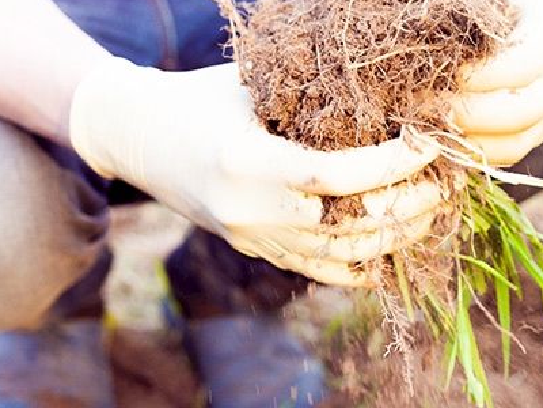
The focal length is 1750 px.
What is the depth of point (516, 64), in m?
1.05
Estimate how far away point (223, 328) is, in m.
1.39
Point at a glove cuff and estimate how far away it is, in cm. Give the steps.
Pixel: (103, 114)
Opposite edges: (95, 170), (113, 57)
Size in the image = √((113 - 95)² + (170 - 57)²) = 114 px
Actual size ≈ 7.0 cm
Depth = focal length × actual size / size in the image = 1750 × 7.0 / 114 = 107.5 cm
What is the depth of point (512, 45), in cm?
105.5
